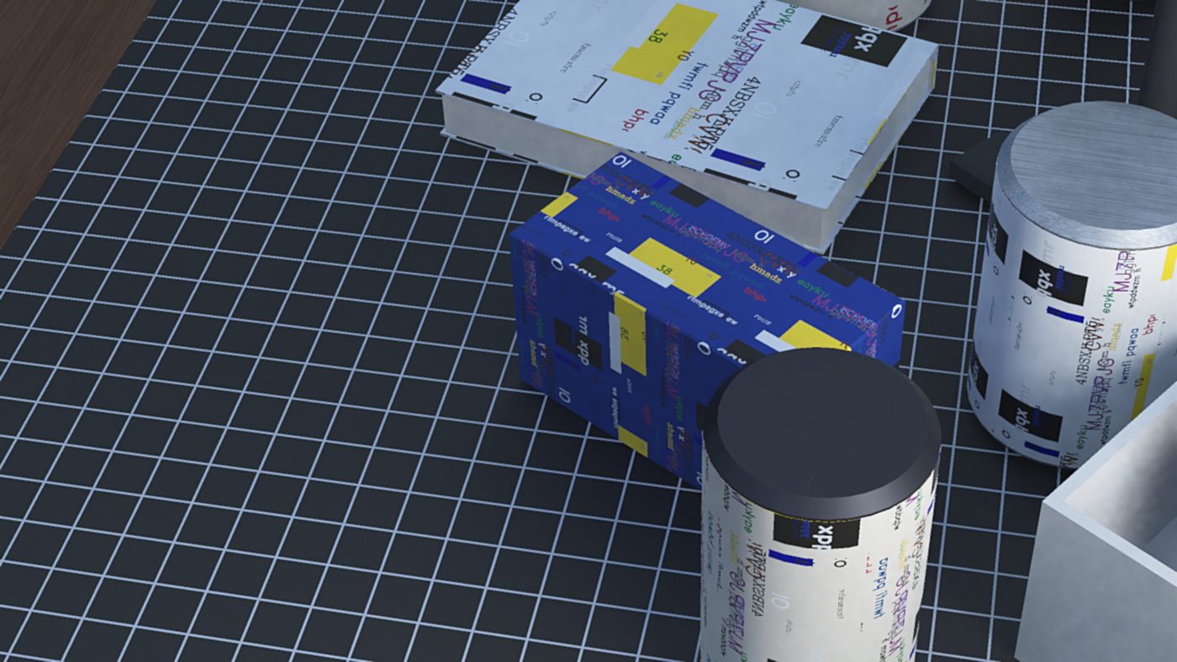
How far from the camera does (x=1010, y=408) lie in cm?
70.8

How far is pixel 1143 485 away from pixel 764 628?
147 millimetres

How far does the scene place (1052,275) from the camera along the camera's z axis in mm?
659

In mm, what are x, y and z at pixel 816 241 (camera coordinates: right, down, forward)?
(89, -35, 802)

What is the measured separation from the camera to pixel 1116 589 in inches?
23.80

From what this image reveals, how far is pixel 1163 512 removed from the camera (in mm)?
684

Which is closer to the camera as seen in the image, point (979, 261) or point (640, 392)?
point (640, 392)

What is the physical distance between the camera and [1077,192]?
656 mm

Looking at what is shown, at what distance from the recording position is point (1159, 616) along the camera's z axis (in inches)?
23.48

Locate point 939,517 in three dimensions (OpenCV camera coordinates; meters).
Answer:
(0.120, 0.064, 0.704)

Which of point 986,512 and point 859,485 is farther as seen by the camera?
point 986,512

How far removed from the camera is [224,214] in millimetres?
832

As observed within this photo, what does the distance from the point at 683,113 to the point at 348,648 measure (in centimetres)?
27.6

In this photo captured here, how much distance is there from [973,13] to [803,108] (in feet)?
0.424

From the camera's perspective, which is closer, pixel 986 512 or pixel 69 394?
pixel 986 512

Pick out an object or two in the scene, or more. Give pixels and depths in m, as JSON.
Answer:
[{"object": "can", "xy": [815, 510], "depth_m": 0.550}]

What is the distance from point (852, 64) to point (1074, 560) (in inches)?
11.90

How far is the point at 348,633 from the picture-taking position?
67.6cm
